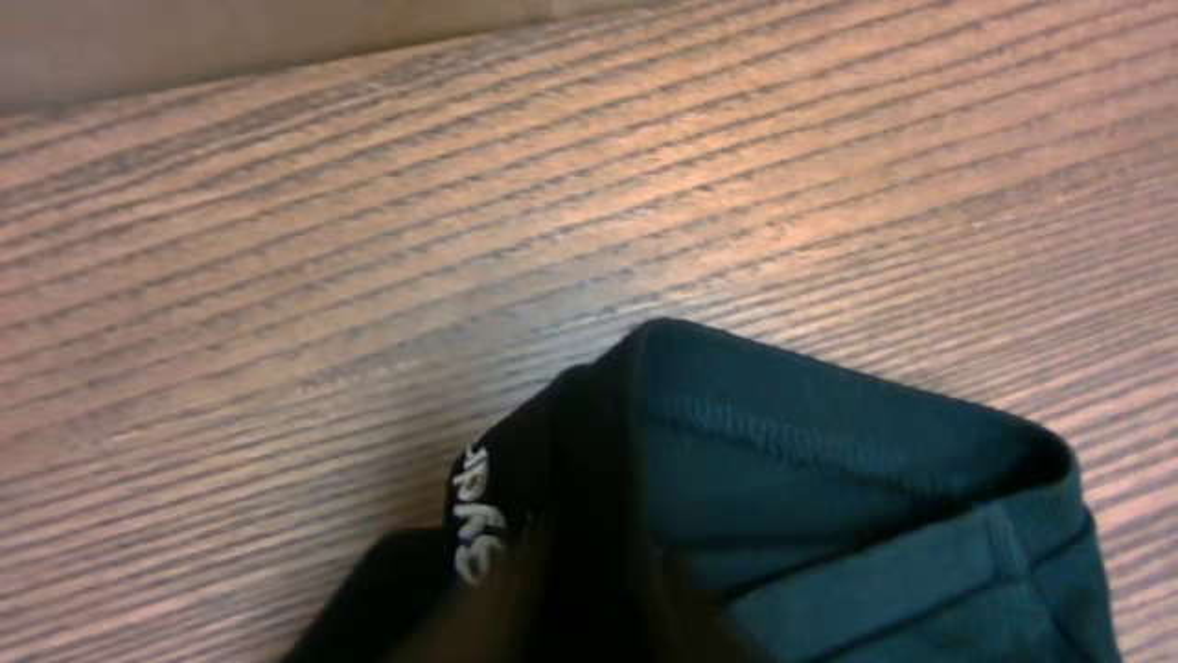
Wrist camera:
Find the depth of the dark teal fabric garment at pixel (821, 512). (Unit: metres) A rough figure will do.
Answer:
0.13 m.
